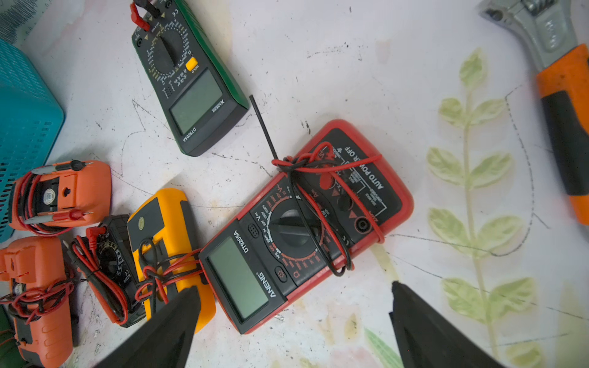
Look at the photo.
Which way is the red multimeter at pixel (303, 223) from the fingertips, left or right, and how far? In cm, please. 0.7 cm to the right, approximately.
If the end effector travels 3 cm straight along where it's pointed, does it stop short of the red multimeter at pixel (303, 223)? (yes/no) yes
